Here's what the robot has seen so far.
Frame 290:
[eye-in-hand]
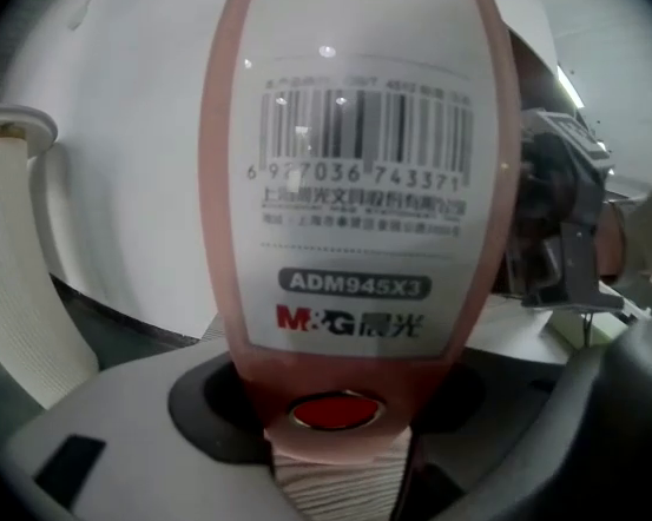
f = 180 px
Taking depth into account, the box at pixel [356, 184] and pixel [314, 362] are 63 millimeters apart.
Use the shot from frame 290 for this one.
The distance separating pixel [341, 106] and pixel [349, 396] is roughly 104 millimeters.
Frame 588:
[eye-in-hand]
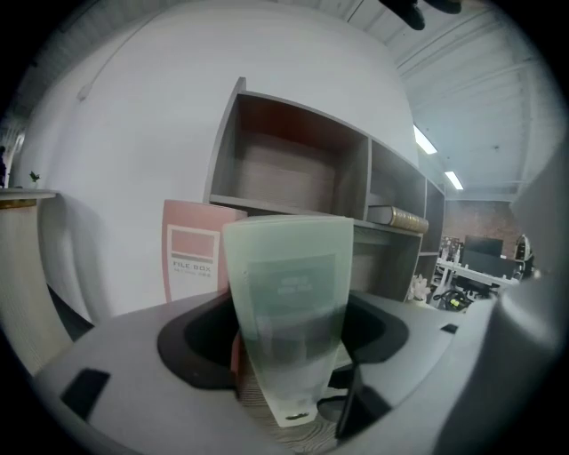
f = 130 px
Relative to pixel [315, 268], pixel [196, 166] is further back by 230 millimeters.
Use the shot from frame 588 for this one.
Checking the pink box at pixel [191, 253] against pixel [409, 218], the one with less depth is the pink box at pixel [191, 253].
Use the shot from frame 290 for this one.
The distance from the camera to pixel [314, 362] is 63 millimeters.
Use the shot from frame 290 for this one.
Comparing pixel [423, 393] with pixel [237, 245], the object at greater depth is pixel [423, 393].
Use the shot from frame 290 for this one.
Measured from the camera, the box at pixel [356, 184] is 37 millimeters away.
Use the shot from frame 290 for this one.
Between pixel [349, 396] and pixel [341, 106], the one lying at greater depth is pixel [349, 396].
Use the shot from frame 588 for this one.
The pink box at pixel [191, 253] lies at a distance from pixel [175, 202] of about 40 millimeters.
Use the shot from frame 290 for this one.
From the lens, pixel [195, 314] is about 430 millimeters away.
